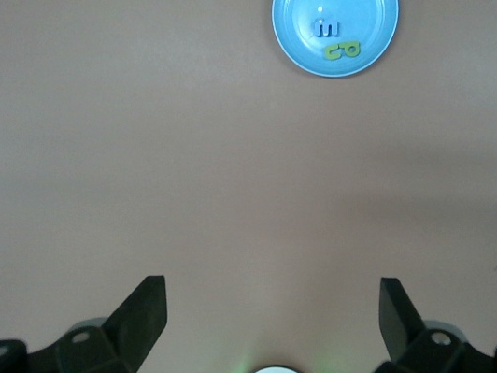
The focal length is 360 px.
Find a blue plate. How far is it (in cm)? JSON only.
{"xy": [335, 10], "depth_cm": 58.9}
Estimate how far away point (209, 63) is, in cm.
62.1
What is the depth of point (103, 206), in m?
0.68
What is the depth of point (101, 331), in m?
0.11
